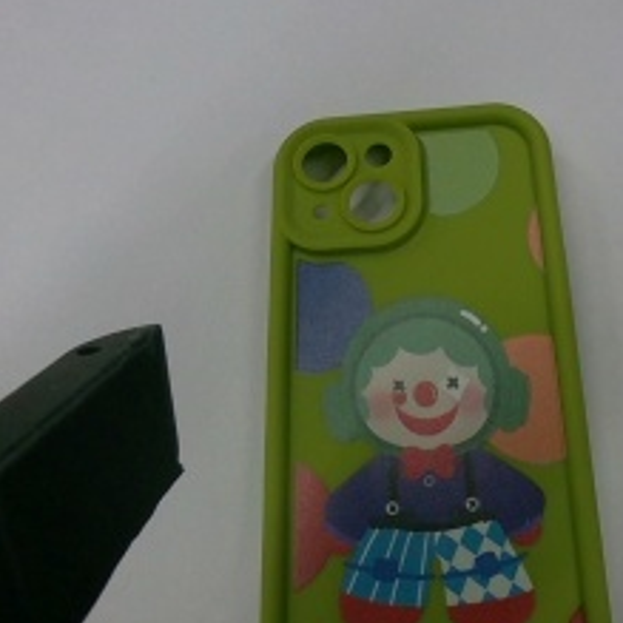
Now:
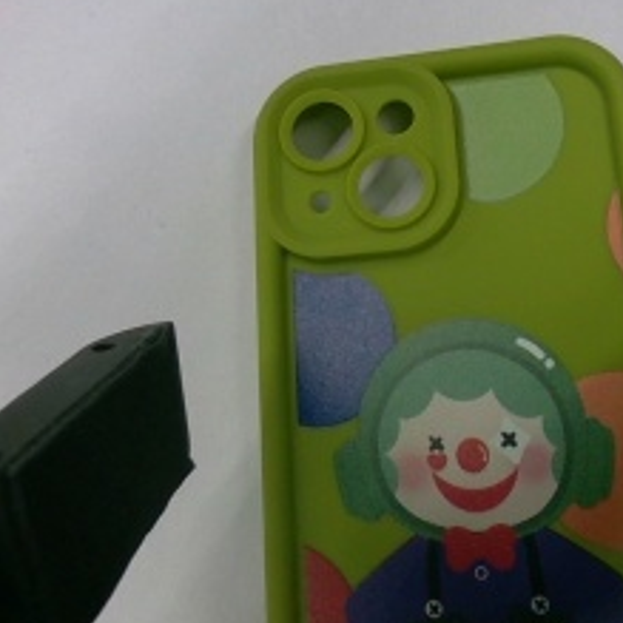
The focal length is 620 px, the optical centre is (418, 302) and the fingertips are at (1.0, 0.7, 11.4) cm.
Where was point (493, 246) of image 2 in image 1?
[446, 246]
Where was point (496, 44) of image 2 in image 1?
[453, 107]
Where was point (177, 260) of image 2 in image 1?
[207, 255]
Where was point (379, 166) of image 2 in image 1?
[366, 188]
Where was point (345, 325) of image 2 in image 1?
[335, 299]
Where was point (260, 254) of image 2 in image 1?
[274, 247]
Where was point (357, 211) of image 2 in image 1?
[347, 219]
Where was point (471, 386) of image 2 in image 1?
[426, 344]
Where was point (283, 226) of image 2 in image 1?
[292, 227]
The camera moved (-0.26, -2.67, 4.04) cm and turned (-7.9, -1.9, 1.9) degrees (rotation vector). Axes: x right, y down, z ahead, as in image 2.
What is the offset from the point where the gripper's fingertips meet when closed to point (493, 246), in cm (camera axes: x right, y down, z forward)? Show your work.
Match in image 1: (446, 246)
Lens distortion: small
Without the rotation = (446, 246) rotated by (7.9, 1.9, -1.9) degrees = (464, 157)
Shift in y = 157 - 246 = -89 px
Pixels from centre = 157 - 302 = -145 px
Depth = (focal length * move down - pixels from centre * move ahead) / shift = (620 * (-2.67) - (-145) * 4.04) / (-89) = (-1655.4 - (-585.8)) / (-89) = -1069.6 / (-89) = 12.0 cm
Right of the camera = (x - centre x) * depth / focal length = (493 - 418) * 12.0 / 620 = 1.5 cm
Down from the camera = (y - centre y) * depth / focal length = (246 - 302) * 12.0 / 620 = -1.1 cm
Offset = (right, down, depth) - fingertips = (1.5, -1.1, 12.0) - (1.0, 0.7, 11.4) = (0.5, -1.8, 0.6) cm
Between the fingers? maybe
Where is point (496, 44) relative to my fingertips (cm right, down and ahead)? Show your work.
Match in image 1: (453, 107)
Lens distortion: small
Without the rotation = (453, 107) rotated by (7.9, 1.9, -1.9) degrees = (468, 6)
Shift in y = 6 - 44 = -38 px
Pixels from centre = 6 - 302 = -296 px
Depth = (focal length * move down - pixels from centre * move ahead) / shift = (620 * (-2.67) - (-296) * 4.04) / (-38) = (-1655.4 - (-1195.84)) / (-38) = -459.56 / (-38) = 12.1 cm
Right of the camera = (x - centre x) * depth / focal length = (496 - 418) * 12.1 / 620 = 1.5 cm
Down from the camera = (y - centre y) * depth / focal length = (44 - 302) * 12.1 / 620 = -5.0 cm
Offset = (right, down, depth) - fingertips = (1.5, -5.0, 12.1) - (1.0, 0.7, 11.4) = (0.5, -5.7, 0.7) cm
Between the fingers? no
